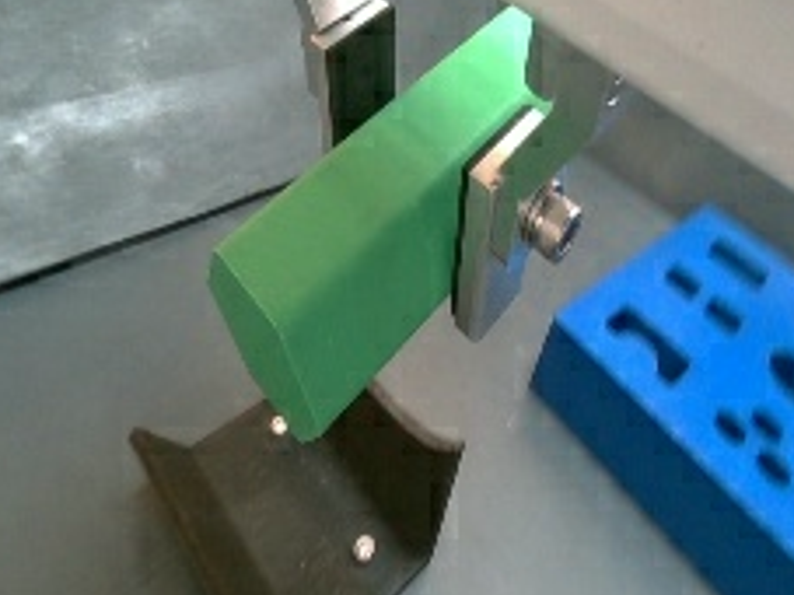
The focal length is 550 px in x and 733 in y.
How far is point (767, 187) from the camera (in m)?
0.499
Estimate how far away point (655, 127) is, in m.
0.553
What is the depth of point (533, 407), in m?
0.373
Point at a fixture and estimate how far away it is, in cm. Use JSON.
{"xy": [288, 544], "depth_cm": 27.8}
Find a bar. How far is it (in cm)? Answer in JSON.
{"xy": [348, 246], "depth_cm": 12.1}
